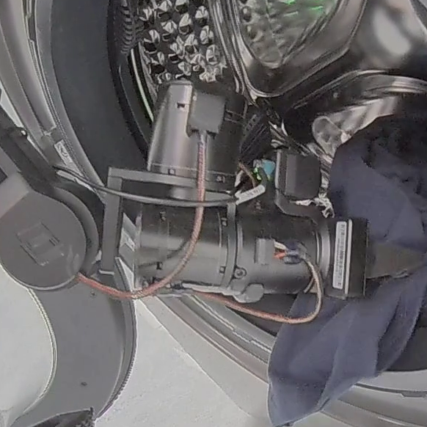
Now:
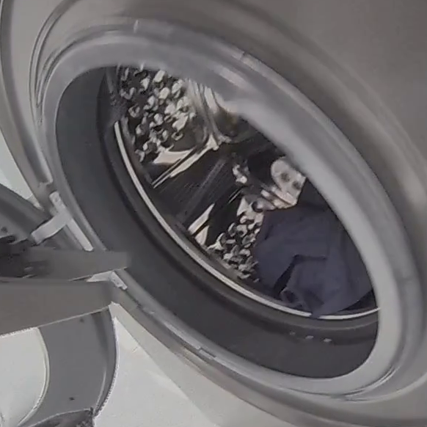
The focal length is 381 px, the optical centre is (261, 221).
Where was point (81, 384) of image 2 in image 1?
[94, 369]
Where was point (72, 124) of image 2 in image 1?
[74, 42]
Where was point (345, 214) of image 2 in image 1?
out of view
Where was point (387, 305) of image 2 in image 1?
out of view
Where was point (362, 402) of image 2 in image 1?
out of view
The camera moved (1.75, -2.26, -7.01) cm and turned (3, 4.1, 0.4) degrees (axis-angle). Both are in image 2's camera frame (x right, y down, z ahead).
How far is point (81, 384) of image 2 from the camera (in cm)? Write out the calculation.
In image 1: (94, 369)
Lens distortion: too large to triangulate
Depth ~ 42.1 cm
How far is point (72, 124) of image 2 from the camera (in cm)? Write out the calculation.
In image 1: (74, 42)
Lens distortion: too large to triangulate
Depth ~ 27.3 cm
